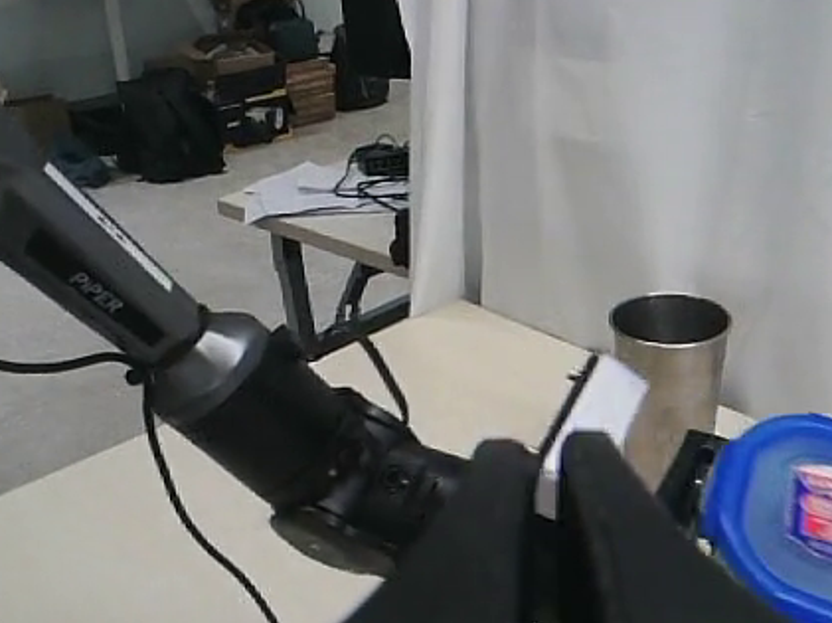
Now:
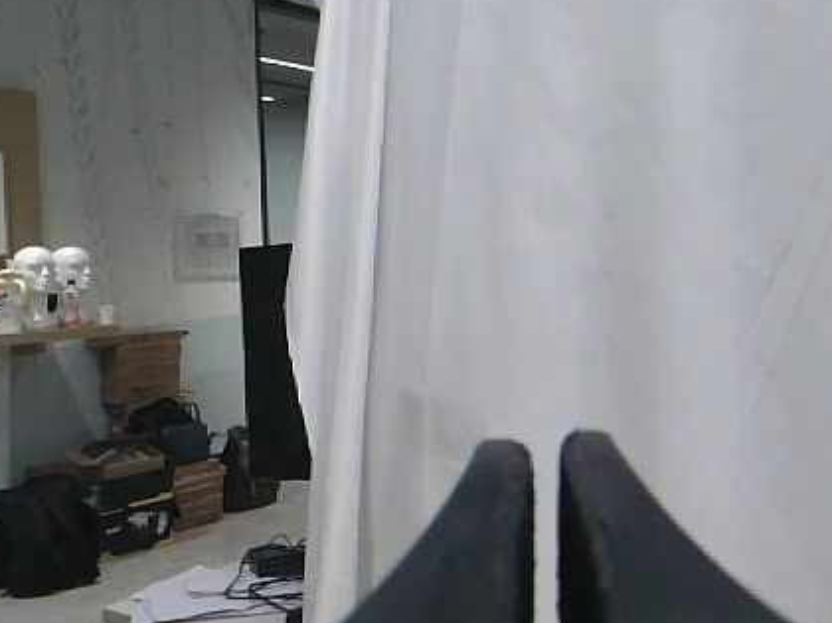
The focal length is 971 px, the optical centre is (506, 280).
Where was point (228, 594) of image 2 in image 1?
[337, 191]
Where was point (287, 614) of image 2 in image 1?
[396, 213]
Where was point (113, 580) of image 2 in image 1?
[238, 170]
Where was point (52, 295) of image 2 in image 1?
out of view
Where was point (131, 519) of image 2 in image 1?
[249, 114]
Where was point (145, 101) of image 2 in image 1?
out of view
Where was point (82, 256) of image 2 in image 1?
out of view
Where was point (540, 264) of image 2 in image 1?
out of view
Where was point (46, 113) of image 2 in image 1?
out of view
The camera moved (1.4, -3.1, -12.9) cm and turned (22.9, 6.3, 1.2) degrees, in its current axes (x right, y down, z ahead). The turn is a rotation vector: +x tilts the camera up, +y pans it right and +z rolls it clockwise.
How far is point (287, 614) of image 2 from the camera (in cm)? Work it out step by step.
In image 1: (396, 213)
Lens distortion: small
Without the rotation = (396, 213) rotated by (-22.9, -6.3, -1.2) degrees = (278, 620)
Parallax in x = 278 - 287 = -9 px, too small to triangulate
Depth by eye: about 152.1 cm
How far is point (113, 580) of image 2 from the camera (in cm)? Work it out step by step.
In image 1: (238, 170)
Lens distortion: small
Without the rotation = (238, 170) rotated by (-22.9, -6.3, -1.2) degrees = (107, 578)
Parallax in x = 107 - 113 = -6 px, too small to triangulate
Depth by eye: about 431.9 cm
